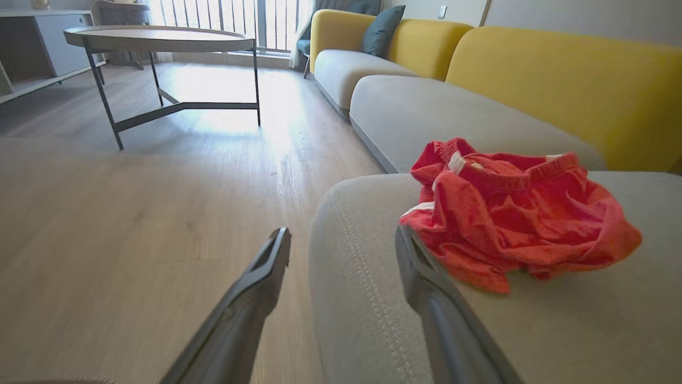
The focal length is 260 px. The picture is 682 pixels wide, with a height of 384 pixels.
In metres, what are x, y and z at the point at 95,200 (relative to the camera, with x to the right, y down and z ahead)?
(-0.816, 0.036, 0.856)

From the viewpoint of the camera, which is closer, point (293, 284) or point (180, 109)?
point (293, 284)

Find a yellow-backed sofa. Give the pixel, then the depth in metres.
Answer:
(560, 70), 0.944 metres

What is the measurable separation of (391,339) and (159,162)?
119.9 centimetres

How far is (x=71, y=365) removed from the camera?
1.523 ft

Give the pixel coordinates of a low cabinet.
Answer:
(37, 42)

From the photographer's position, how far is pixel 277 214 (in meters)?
0.884

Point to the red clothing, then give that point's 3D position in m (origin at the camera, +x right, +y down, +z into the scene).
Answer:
(511,213), at (0.173, 0.023, 0.260)

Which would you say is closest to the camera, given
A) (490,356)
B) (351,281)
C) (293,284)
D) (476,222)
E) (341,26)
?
(490,356)

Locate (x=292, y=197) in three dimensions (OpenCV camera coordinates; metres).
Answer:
(-0.171, 0.025, 0.970)

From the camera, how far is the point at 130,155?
1.116 metres

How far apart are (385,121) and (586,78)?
696 mm

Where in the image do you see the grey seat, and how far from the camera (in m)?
(532, 330), 0.227 m

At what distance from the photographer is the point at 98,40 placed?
0.911 meters

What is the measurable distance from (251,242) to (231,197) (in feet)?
0.822

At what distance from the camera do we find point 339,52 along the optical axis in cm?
210.0

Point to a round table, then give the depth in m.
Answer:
(159,39), 0.961 m

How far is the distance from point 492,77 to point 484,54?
0.483 ft

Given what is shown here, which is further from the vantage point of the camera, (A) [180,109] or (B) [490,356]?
(A) [180,109]

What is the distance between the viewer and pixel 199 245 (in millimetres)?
742

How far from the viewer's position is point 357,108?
1400mm

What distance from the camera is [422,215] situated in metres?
0.281
